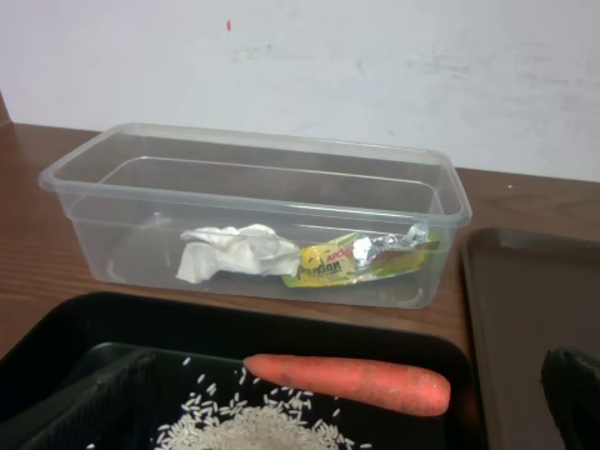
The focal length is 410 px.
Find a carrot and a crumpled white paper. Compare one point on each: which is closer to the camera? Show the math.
Carrot: pixel (351, 383), depth ≈ 25.9 cm
Crumpled white paper: pixel (239, 250), depth ≈ 31.7 cm
Compare the depths: 25.9 < 31.7
Answer: carrot
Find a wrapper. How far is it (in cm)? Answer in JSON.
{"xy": [358, 255], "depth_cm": 31.4}
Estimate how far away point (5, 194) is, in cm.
45.0
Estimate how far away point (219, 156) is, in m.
0.404
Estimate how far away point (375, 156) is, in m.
0.402
